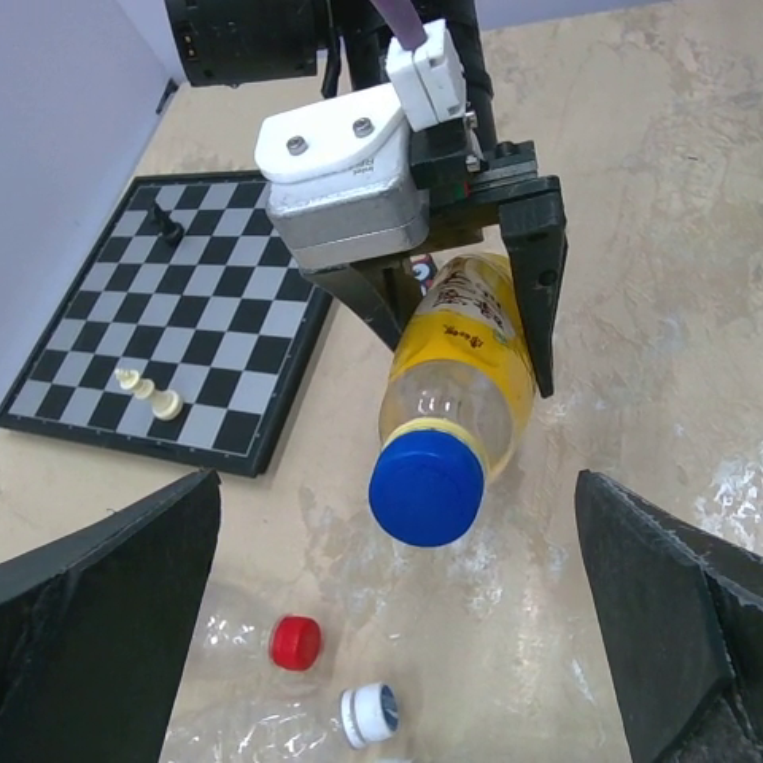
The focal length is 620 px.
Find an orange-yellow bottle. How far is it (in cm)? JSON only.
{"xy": [457, 406], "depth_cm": 19.1}
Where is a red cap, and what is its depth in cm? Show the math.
Pixel: (298, 635)
Edge pixels: (272, 638), (320, 648)
Size in pixels = sqrt((320 - 272)**2 + (648 - 638)**2) = 49 px
Physical size ~ 3.1 cm
Depth = focal length * physical size / size in pixels = 620 * 3.1 / 49 = 39.2 cm
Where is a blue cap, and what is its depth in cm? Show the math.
Pixel: (428, 476)
Edge pixels: (409, 544), (443, 433)
Size in pixels = sqrt((443 - 409)**2 + (544 - 433)**2) = 116 px
Physical size ~ 3.2 cm
Depth = focal length * physical size / size in pixels = 620 * 3.2 / 116 = 17.1 cm
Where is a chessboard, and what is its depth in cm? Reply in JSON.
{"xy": [213, 313], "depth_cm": 56.0}
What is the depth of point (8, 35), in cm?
63.9
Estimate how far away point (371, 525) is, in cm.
44.1
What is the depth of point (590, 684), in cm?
35.3
